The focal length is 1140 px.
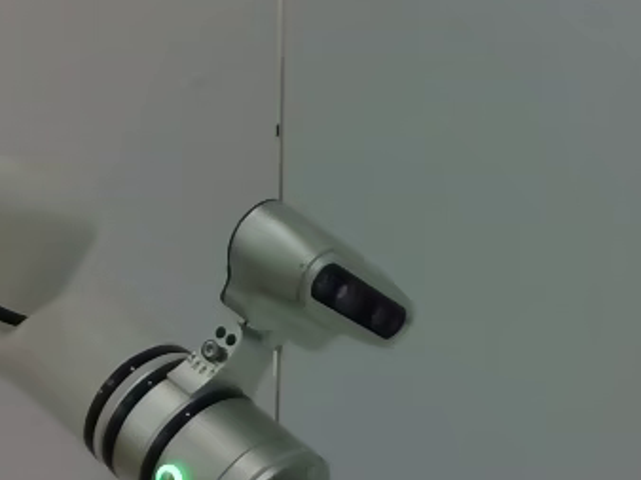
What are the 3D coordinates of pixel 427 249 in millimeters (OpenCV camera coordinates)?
(66, 6, 710)

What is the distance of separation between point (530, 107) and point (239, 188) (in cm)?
18.7

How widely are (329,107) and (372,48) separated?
44 millimetres

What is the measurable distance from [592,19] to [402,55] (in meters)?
0.123

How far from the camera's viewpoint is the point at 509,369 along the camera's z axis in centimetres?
72.1

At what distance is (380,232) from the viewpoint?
70.6cm

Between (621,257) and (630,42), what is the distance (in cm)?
13.5

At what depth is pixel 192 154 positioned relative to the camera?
690mm

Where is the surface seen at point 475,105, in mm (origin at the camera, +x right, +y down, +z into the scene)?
(95, -83, 710)

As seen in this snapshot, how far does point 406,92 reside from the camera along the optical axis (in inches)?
27.72

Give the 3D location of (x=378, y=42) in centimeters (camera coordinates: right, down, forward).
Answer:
(3.5, -11.8, 70.0)

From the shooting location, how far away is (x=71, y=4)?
67.9 cm

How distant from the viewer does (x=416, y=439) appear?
715mm

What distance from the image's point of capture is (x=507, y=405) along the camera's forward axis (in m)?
0.723

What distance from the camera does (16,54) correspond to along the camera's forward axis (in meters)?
0.677

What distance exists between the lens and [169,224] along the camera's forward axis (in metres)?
0.691

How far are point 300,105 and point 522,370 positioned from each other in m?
0.217

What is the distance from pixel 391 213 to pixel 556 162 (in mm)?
111
